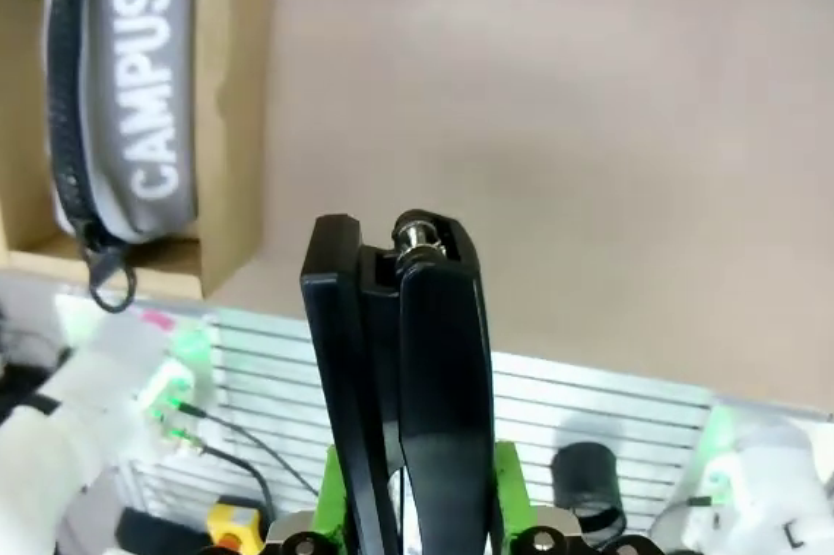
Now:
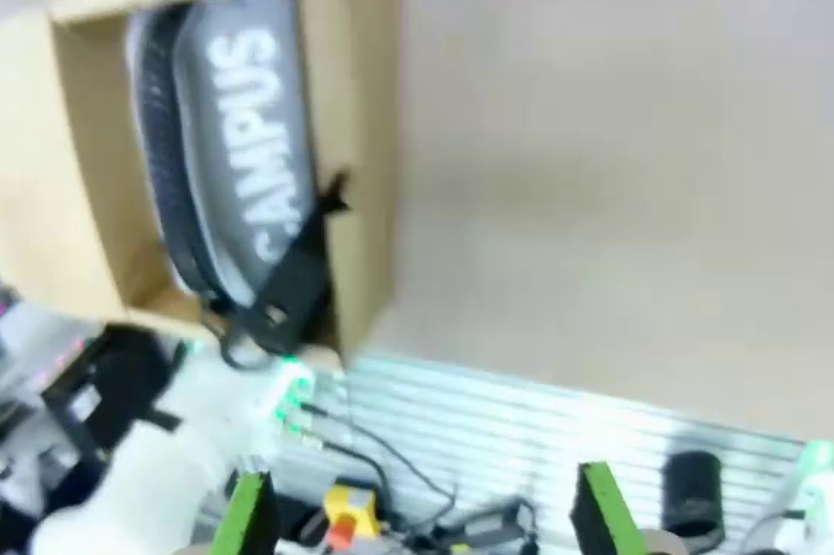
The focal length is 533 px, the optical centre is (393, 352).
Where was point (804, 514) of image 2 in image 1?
[709, 501]
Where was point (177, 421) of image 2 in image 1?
[54, 405]
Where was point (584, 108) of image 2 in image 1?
[436, 48]
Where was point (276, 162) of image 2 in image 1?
[159, 105]
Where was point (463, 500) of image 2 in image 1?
hidden
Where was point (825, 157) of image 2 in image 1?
[671, 80]
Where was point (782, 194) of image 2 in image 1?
[630, 118]
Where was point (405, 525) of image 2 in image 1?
hidden
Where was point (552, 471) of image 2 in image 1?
hidden
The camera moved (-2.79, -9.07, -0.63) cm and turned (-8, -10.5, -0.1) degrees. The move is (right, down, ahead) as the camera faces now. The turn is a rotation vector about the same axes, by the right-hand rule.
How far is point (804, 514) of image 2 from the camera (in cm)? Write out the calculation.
In image 1: (709, 501)
Lens distortion: too large to triangulate
Depth by eye ≈ 47.6 cm
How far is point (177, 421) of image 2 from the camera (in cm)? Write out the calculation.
In image 1: (54, 405)
Lens distortion: too large to triangulate
Depth by eye ≈ 53.7 cm
